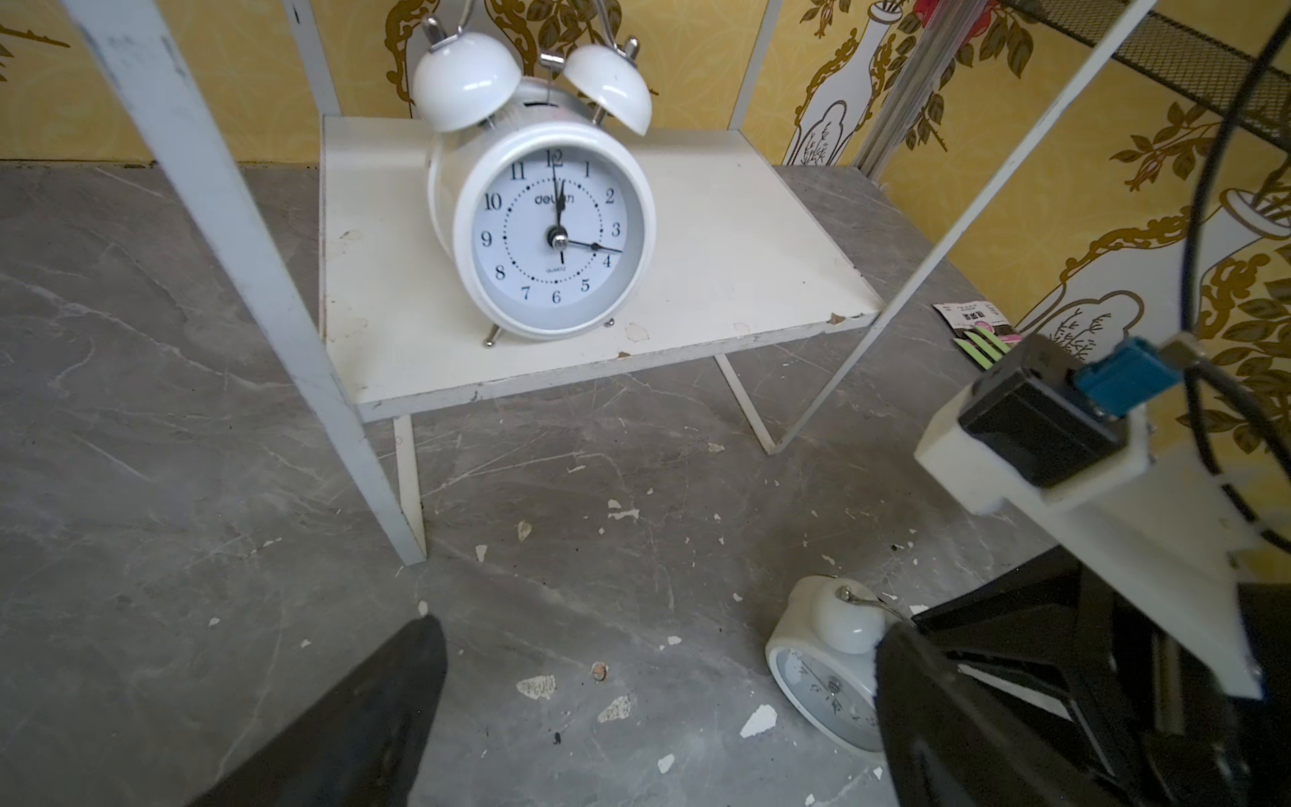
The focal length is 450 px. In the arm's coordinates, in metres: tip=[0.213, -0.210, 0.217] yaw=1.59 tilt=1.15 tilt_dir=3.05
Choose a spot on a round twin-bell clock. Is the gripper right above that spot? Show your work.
Round twin-bell clock: at (535, 186)
Where the gripper would land: (565, 724)
Error right in the image ≈ -0.044 m
Error up in the image ≈ 0.128 m
Image right, in the arm's axes = (cos(yaw), sin(yaw)) = (cos(1.59), sin(1.59)) = (-0.019, 1.000)
Image up, in the arm's axes = (-sin(yaw), cos(yaw)) = (-1.000, -0.019)
Move = error right × image right + error up × image up = -0.044 × (-0.019, 1.000) + 0.128 × (-1.000, -0.019) = (-0.127, -0.046) m
Target = tip + move = (0.213, -0.210) + (-0.127, -0.046) = (0.086, -0.256) m
Length of the move = √((-0.127)² + (-0.046)²) = 0.135 m
Lined up (within 0.02 m)? 0.135 ≥ 0.02, so no
